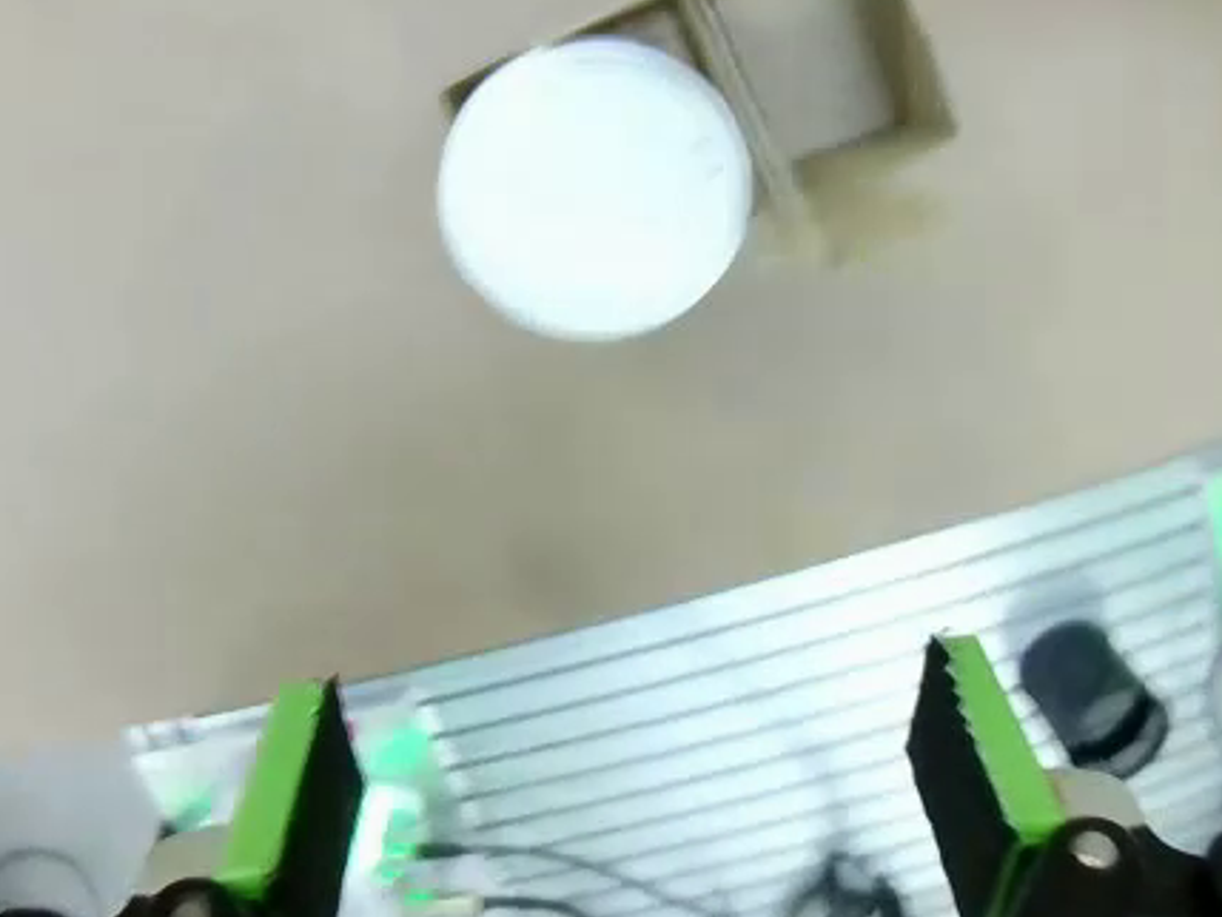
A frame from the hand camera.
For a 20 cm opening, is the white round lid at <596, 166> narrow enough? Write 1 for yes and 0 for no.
1
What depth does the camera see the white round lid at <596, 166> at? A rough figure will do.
29 cm
